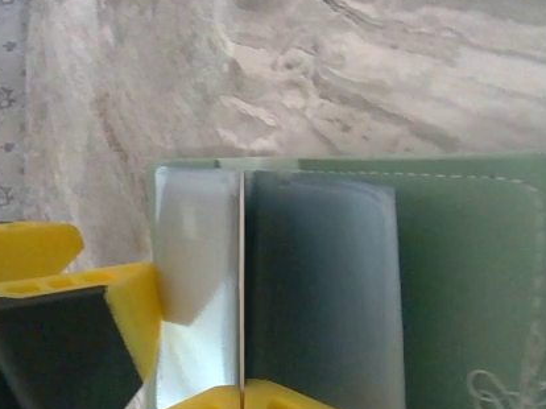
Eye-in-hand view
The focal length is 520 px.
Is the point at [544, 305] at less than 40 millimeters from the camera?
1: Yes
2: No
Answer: 2
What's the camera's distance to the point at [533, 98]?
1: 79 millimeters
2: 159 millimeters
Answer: 1
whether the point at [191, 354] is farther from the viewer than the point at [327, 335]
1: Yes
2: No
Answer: 1
